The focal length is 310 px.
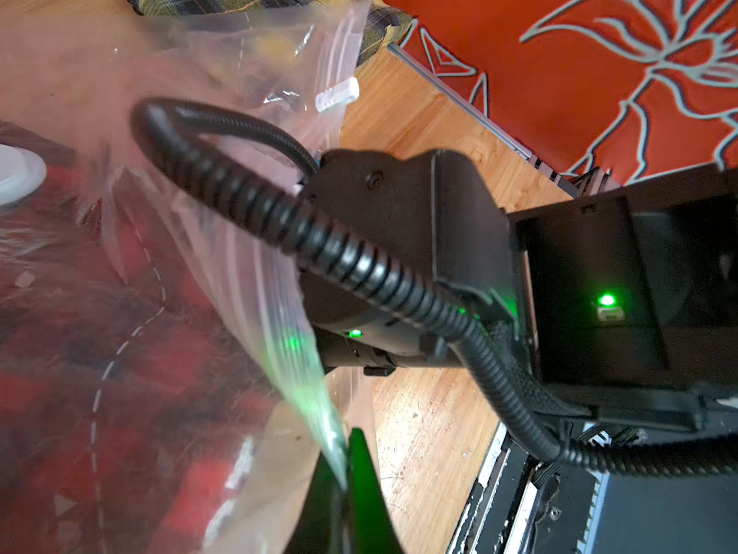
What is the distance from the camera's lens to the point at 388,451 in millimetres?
291

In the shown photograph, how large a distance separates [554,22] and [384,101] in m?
0.234

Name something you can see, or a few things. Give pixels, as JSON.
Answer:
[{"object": "folded shirt", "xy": [55, 383]}]

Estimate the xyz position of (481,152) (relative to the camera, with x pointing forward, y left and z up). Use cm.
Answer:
(44.3, -15.5, 16.2)

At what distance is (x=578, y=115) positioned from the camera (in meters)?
0.472

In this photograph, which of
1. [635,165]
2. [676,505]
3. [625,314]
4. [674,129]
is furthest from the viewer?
[635,165]

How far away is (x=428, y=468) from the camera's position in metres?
0.298

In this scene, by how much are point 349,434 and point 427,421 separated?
24.6 cm

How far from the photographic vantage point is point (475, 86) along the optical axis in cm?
51.0

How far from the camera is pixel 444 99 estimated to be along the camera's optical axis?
17.84 inches

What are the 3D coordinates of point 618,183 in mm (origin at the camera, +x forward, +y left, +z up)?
(509, -382, 135)

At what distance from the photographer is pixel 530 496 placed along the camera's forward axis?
0.321 metres

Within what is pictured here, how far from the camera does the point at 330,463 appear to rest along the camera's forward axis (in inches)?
3.01

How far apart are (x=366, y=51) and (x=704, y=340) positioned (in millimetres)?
443

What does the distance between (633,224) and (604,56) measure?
45.3 cm

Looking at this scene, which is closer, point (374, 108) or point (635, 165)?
point (374, 108)

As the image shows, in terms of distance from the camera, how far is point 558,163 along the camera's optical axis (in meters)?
0.530

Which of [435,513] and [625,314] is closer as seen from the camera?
[625,314]
